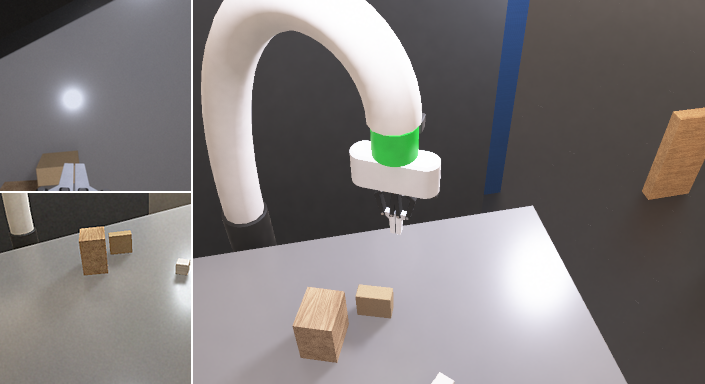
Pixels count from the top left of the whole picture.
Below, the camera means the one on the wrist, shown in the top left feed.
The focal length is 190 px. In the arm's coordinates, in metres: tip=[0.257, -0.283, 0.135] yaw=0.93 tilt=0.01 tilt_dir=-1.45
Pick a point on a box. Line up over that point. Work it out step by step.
Box: pixel (54, 166)
Going straight down, the gripper lands at: (75, 125)
Offset right in the image: about -0.028 m
Offset up in the image: about -0.047 m
Image right, in the arm's axes = (cos(yaw), sin(yaw)) = (cos(0.93), sin(0.93)) = (0.598, 0.802)
Image up, in the arm's axes = (-sin(yaw), cos(yaw)) = (-0.802, 0.598)
Move = offset right * image right + offset up * image up = -0.028 * (0.598, 0.802) + (-0.047) * (-0.802, 0.598) = (0.021, -0.051) m
Goal = tip + move = (0.257, -0.283) + (0.021, -0.051) = (0.278, -0.334) m
Distance to move = sqrt(0.021^2 + (-0.051)^2) = 0.055 m
Lined up before the move (within 0.02 m)? 0.055 >= 0.02, so no
